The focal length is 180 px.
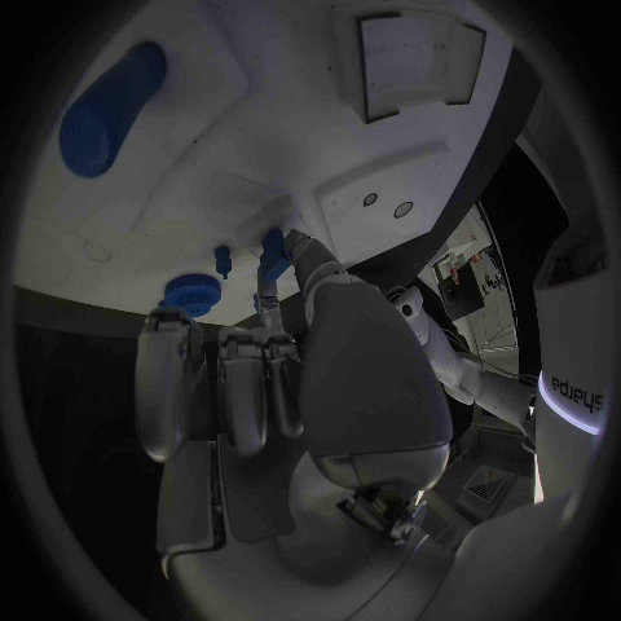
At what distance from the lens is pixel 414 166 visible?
0.10 m

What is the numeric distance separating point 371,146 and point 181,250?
0.501 ft

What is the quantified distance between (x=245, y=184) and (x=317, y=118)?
0.172 feet

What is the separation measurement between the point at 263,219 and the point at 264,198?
1.2 centimetres

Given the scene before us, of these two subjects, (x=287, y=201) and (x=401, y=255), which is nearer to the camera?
(x=287, y=201)

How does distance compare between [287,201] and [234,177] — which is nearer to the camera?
[234,177]

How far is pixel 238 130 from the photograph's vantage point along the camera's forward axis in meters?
0.06

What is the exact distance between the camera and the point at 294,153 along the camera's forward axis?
86mm

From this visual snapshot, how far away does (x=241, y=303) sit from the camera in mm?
255

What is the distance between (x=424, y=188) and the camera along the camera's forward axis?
125mm

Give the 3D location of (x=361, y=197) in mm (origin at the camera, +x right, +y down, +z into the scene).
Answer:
(44, -71, 123)

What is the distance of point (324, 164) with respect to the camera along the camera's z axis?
9.8 centimetres

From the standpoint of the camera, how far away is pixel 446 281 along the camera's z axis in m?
1.39

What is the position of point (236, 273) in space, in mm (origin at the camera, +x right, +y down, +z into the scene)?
(-76, -31, 178)

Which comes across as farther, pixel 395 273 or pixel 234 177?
pixel 395 273

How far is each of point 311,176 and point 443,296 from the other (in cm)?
191.8

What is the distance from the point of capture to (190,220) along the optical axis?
9.6 cm

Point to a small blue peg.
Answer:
(273,247)
